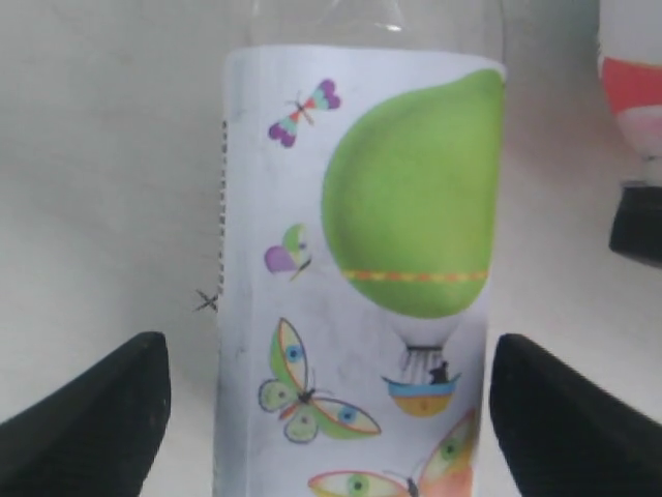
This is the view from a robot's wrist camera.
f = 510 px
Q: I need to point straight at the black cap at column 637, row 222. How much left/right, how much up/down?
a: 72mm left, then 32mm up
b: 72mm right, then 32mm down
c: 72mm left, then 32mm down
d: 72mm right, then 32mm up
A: d
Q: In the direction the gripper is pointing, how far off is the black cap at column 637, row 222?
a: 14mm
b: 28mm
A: a
